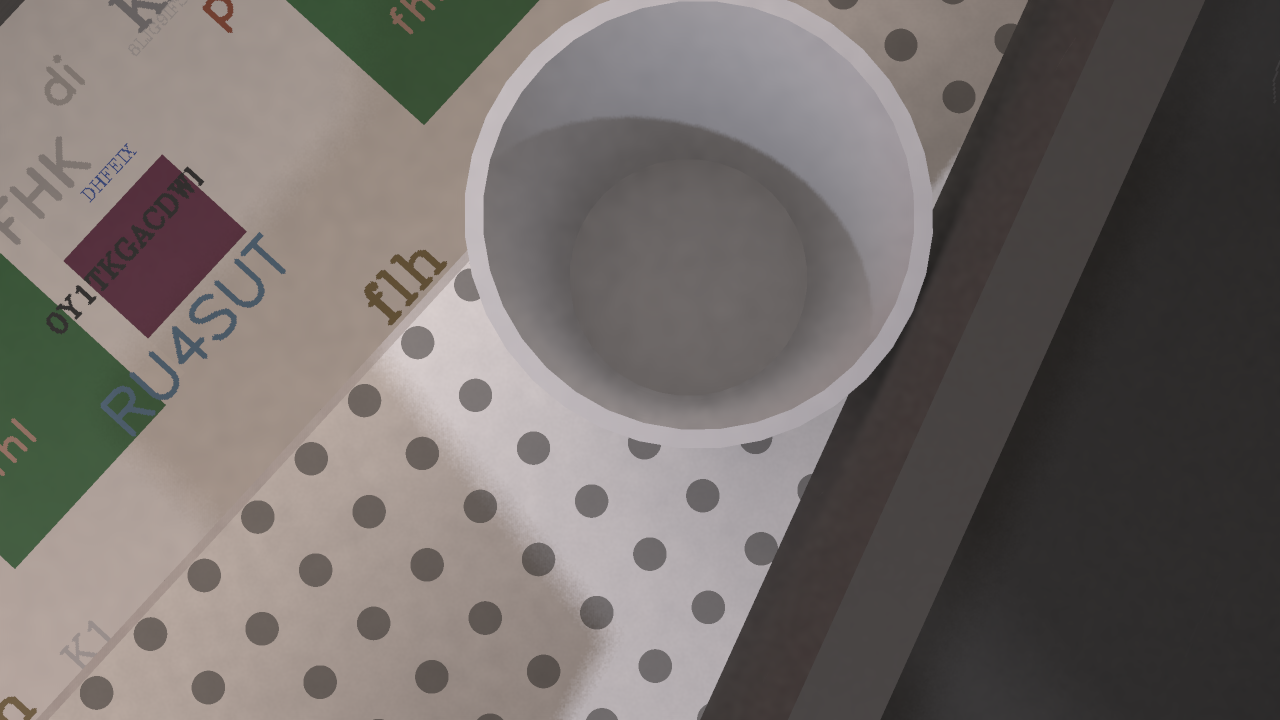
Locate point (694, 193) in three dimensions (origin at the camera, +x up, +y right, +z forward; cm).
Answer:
(3.3, 1.1, 54.9)

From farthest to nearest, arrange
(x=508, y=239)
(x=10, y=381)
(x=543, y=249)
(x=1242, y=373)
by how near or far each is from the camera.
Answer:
(x=10, y=381) → (x=1242, y=373) → (x=543, y=249) → (x=508, y=239)

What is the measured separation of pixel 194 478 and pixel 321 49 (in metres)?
0.191

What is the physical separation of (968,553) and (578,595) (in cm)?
7.7

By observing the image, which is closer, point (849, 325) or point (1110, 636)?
point (849, 325)

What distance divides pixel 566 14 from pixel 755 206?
66.2 cm

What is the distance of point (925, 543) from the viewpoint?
1.080 ft

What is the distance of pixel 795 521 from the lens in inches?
20.83

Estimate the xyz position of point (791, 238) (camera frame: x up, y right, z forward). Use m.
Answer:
(0.024, 0.030, 0.549)

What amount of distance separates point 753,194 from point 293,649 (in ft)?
0.415

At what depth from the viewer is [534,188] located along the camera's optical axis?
0.492 m

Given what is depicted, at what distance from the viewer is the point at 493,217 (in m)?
0.458

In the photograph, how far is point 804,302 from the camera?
548 millimetres

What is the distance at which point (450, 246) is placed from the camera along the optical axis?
1.191m

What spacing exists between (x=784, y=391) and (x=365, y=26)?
0.745 metres

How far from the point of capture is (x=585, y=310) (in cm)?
54.8

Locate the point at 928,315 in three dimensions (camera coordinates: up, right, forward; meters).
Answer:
(0.007, 0.042, 0.412)

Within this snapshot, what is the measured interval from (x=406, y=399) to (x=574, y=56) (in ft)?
0.376

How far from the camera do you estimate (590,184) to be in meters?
0.534

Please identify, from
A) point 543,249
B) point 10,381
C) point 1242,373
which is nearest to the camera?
point 543,249

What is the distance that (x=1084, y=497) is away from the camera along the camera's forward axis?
0.546 m
